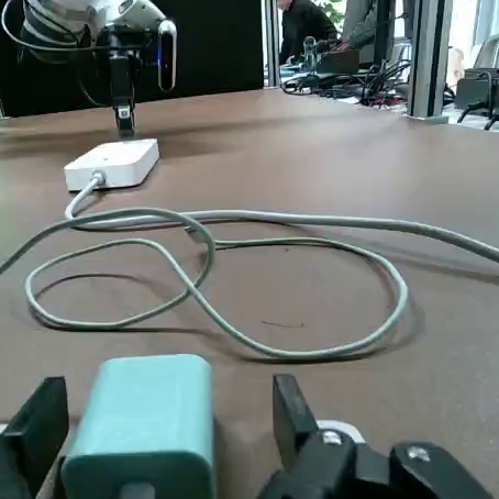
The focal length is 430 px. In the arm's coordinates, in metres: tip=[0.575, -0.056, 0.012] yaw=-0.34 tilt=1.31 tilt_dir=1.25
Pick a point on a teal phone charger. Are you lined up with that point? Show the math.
Teal phone charger: at (142, 422)
Where the gripper would land if lowered straight down: (171, 386)
Error right in the image: about -0.006 m
Error up in the image: about -0.029 m
Image right, in the arm's axes = (cos(yaw), sin(yaw)) = (cos(-0.34), sin(-0.34)) = (0.943, -0.333)
Image up, in the arm's axes = (-sin(yaw), cos(yaw)) = (0.333, 0.943)
Move = error right * image right + error up * image up = -0.006 * (0.943, -0.333) + (-0.029) * (0.333, 0.943) = (-0.015, -0.025) m
New position = tip + move = (0.575, -0.056) + (-0.015, -0.025) = (0.560, -0.081) m
Distance to move = sqrt((-0.015)^2 + (-0.025)^2) = 0.029 m
Lined up (within 0.02 m)? 0.029 >= 0.02, so no
